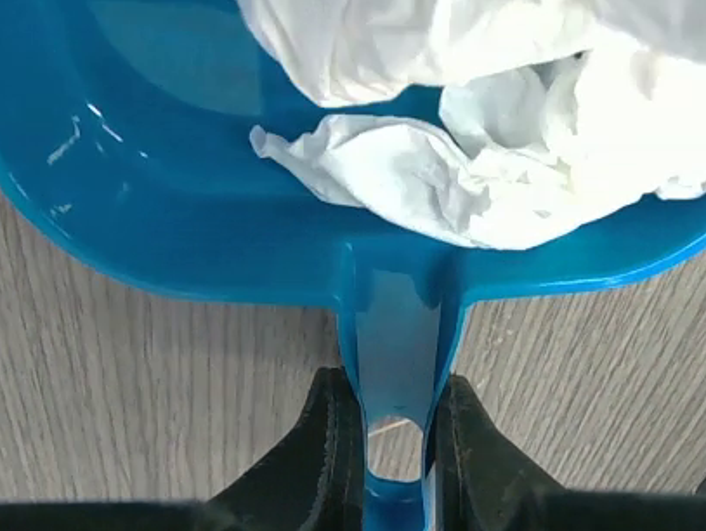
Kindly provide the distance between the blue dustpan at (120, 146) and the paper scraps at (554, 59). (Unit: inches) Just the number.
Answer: 2.9
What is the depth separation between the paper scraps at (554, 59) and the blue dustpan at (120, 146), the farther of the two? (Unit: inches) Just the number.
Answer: 1.3
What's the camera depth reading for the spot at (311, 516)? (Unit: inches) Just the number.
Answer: 2.8
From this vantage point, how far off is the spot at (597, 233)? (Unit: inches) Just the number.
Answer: 4.3
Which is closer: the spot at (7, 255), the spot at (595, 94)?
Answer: spot at (595, 94)
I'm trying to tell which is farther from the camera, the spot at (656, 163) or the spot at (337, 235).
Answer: spot at (337, 235)
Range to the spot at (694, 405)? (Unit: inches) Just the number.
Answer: 6.8
